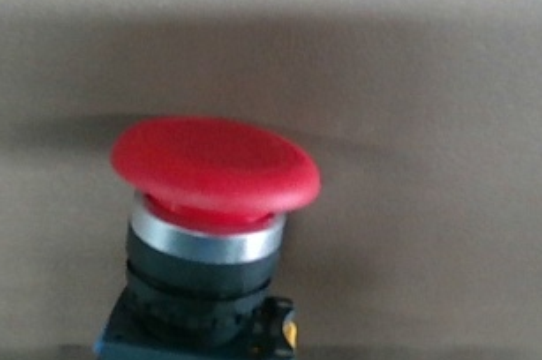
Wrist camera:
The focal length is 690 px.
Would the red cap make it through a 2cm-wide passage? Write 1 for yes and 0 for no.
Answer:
0
